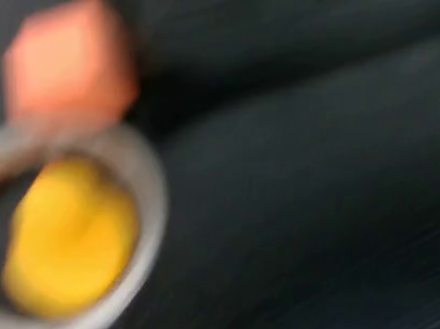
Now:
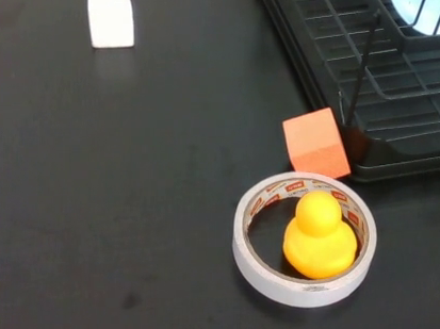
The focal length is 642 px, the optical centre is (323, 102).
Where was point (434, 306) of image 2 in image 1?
[252, 291]
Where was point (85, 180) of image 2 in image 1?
out of view
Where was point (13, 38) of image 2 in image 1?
out of view
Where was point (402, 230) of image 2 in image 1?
[214, 180]
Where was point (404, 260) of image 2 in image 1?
[214, 227]
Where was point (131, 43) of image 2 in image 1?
out of view
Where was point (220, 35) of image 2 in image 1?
out of view
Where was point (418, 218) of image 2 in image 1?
[237, 159]
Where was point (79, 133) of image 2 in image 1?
out of view
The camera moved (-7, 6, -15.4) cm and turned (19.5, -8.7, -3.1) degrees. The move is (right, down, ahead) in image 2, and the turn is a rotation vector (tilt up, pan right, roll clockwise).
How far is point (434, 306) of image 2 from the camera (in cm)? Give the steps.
In image 1: (252, 291)
Lens distortion: small
With the camera's turn undone = (252, 291) rotated by (-19.5, 8.7, 3.1) degrees = (328, 562)
Shift in y = 562 - 306 = 256 px
Pixels from centre = 562 - 102 = 460 px
Depth = (focal length * move down - pixels from centre * move ahead) / shift = (642 * 6 - 460 * (-15.4)) / 256 = (3852 - (-7084)) / 256 = 10936 / 256 = 42.7 cm
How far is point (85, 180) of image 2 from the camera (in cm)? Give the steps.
In image 1: out of view, so can't triangulate
Estimated depth ≈ 46.0 cm
